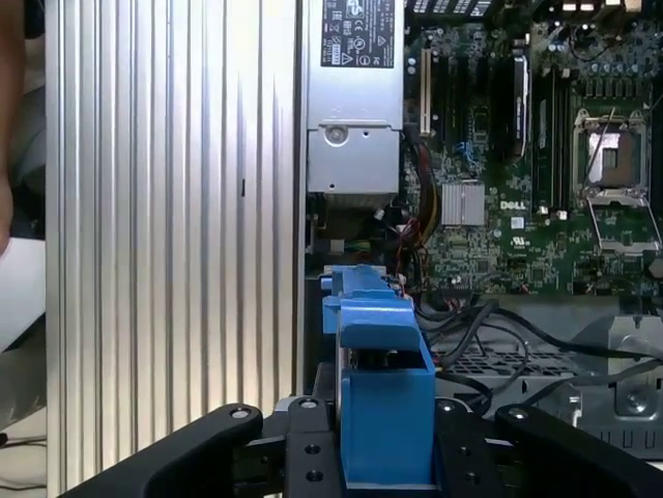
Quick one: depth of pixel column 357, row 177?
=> Approximately 0.281 metres.
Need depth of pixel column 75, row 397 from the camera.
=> The camera is 0.442 metres from pixel column 75, row 397.
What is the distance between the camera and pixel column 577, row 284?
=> The depth is 0.425 metres.
